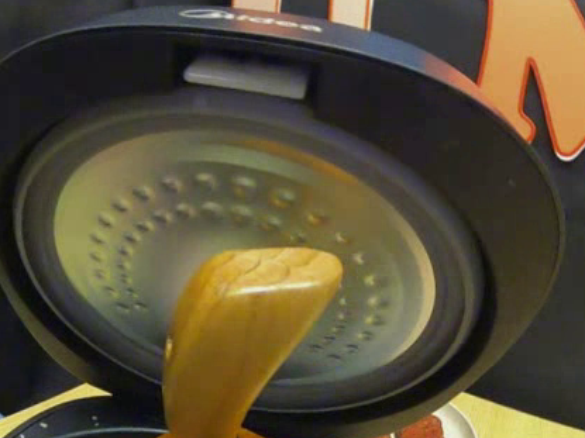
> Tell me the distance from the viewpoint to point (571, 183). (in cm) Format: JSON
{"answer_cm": 52.6}
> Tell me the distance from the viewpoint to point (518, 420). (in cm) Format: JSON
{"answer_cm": 53.9}
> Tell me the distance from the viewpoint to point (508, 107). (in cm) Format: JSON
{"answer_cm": 53.5}
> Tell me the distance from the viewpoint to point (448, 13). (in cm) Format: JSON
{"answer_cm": 52.9}
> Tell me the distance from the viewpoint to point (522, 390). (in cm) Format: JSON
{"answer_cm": 60.2}
